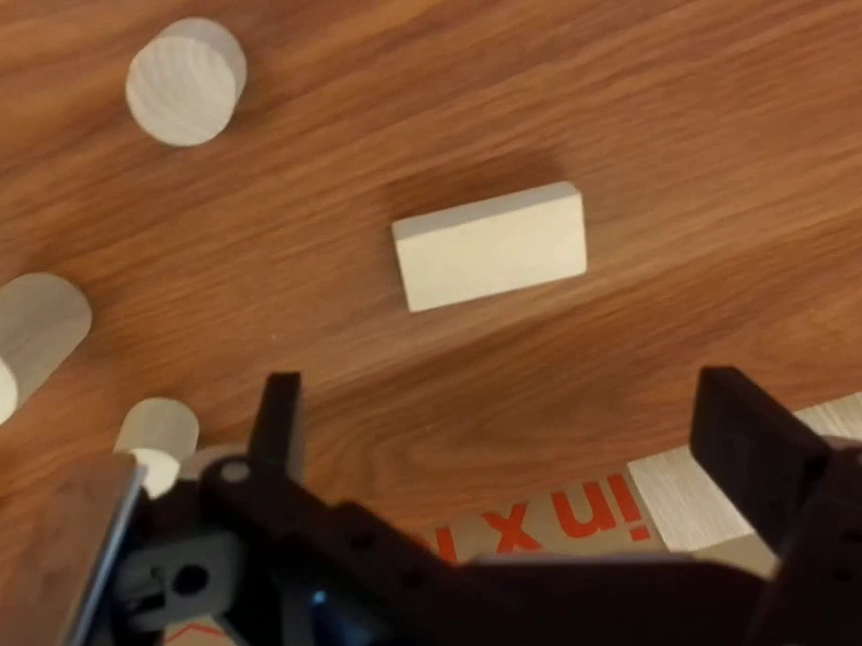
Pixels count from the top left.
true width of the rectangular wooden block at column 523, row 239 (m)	0.032
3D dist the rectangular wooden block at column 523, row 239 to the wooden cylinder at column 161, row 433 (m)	0.148
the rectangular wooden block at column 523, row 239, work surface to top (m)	0.017
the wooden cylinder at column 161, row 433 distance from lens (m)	0.267
